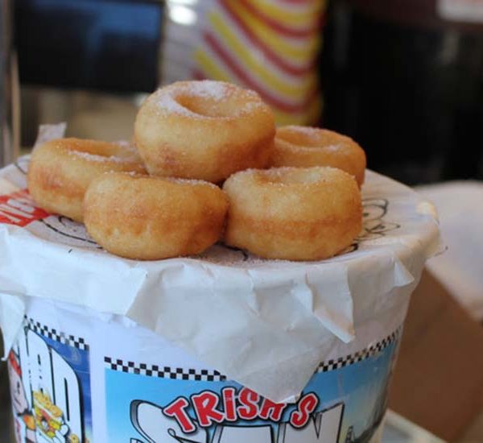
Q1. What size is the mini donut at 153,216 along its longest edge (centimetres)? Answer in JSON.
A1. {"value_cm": 4.9}

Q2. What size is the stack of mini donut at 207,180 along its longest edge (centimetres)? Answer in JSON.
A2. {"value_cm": 12.0}

